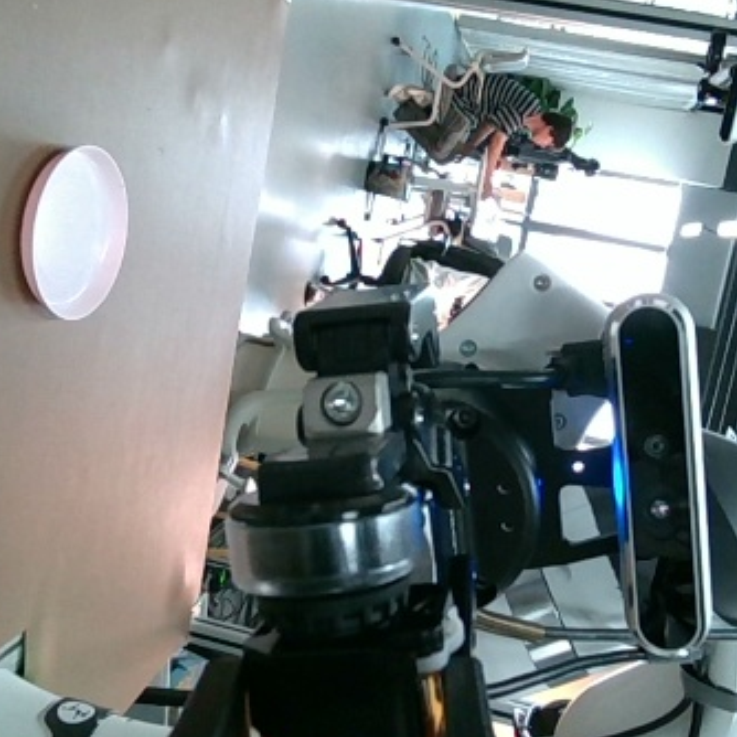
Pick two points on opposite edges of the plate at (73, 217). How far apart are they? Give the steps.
True size ≈ 18.2 cm
Edges: (73, 148), (73, 318)
Size in the image = 318 - 148 = 170 px
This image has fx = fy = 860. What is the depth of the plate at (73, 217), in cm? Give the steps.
Distance = focal length × true size / size in the image = 860 × 18.2 / 170 = 92.1 cm
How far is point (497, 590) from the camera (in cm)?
27.4
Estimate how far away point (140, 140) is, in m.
1.03
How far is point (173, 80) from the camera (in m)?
1.08
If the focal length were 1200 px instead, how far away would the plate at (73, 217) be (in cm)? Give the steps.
Distance = focal length × true size / size in the image = 1200 × 18.2 / 170 = 128.5 cm
